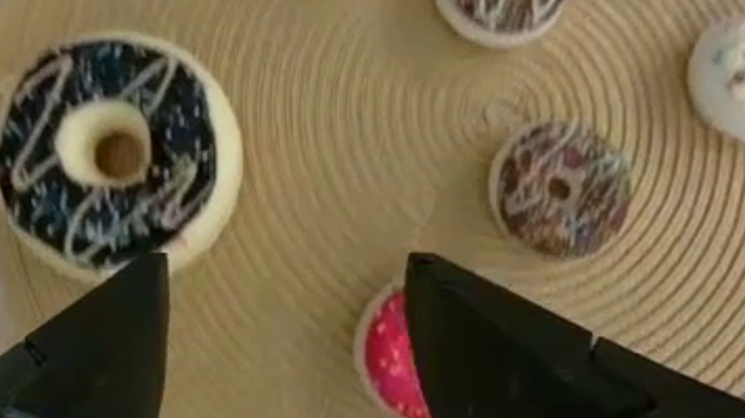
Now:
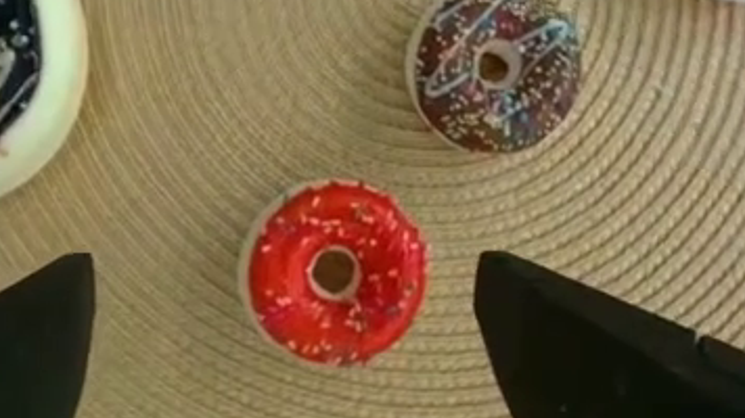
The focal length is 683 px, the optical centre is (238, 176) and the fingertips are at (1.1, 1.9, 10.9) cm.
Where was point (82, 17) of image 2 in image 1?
[239, 138]
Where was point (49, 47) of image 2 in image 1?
[220, 162]
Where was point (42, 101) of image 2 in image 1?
[213, 202]
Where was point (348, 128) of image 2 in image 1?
[442, 233]
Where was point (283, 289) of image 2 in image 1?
[395, 361]
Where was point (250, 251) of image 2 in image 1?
[366, 330]
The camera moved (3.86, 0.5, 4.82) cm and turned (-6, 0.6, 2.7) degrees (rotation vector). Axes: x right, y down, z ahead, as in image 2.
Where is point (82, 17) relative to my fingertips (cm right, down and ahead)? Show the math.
Match in image 1: (239, 138)
Lens distortion: small
Corrected for the turn = (239, 138) rotated by (6, -0.6, -2.7) degrees = (228, 66)
Parallax in x = 228 - 82 = 146 px
Pixels from centre = 228 - 238 = -10 px
Depth = (focal length * move right - pixels from centre * move ahead) / parallax = (683 * 3.86 - (-10) * 4.82) / 146 = (2636.38 - (-48.2)) / 146 = 2684.58 / 146 = 18.4 cm
Right of the camera = (x - centre x) * depth / focal length = (82 - 238) * 18.4 / 683 = -4.2 cm
Down from the camera = (y - centre y) * depth / focal length = (17 - 176) * 18.4 / 683 = -4.3 cm
Offset = (right, down, depth) - fingertips = (-4.2, -4.3, 18.4) - (1.1, 1.9, 10.9) = (-5.3, -6.2, 7.5) cm
Between the fingers? no
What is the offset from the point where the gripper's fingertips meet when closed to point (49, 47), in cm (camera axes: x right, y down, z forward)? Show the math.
Match in image 1: (220, 162)
Lens distortion: small
Corrected for the turn = (220, 162) rotated by (6, -0.6, -2.7) degrees = (210, 91)
Parallax in x = 210 - 49 = 161 px
Pixels from centre = 210 - 238 = -28 px
Depth = (focal length * move right - pixels from centre * move ahead) / parallax = (683 * 3.86 - (-28) * 4.82) / 161 = (2636.38 - (-134.96)) / 161 = 2771.34 / 161 = 17.2 cm
Right of the camera = (x - centre x) * depth / focal length = (49 - 238) * 17.2 / 683 = -4.8 cm
Down from the camera = (y - centre y) * depth / focal length = (47 - 176) * 17.2 / 683 = -3.2 cm
Offset = (right, down, depth) - fingertips = (-4.8, -3.2, 17.2) - (1.1, 1.9, 10.9) = (-5.9, -5.1, 6.3) cm
Between the fingers? no
